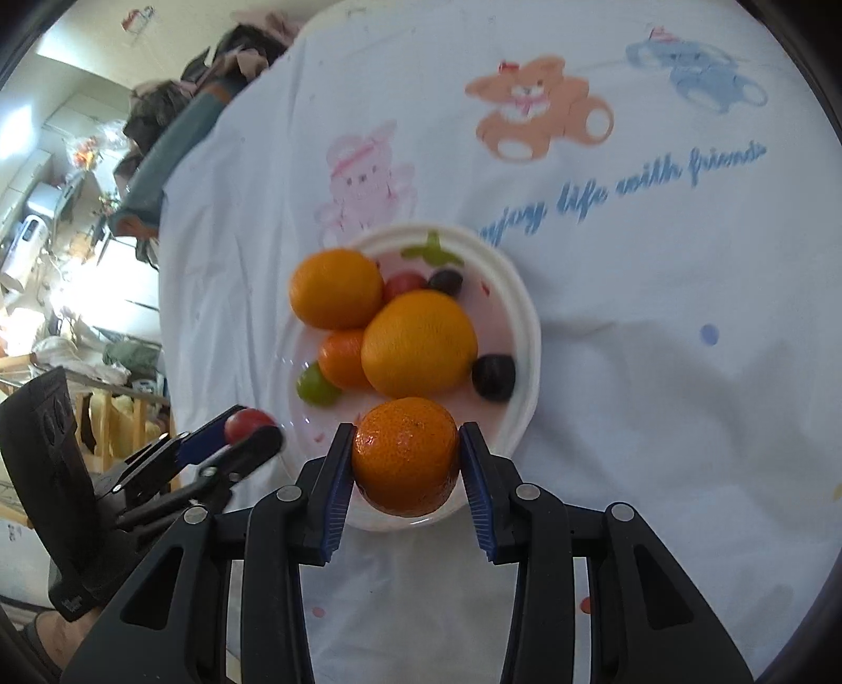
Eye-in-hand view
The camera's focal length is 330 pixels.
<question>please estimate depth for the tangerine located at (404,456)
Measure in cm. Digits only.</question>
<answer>10</answer>
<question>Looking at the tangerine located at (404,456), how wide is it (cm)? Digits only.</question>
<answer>3</answer>
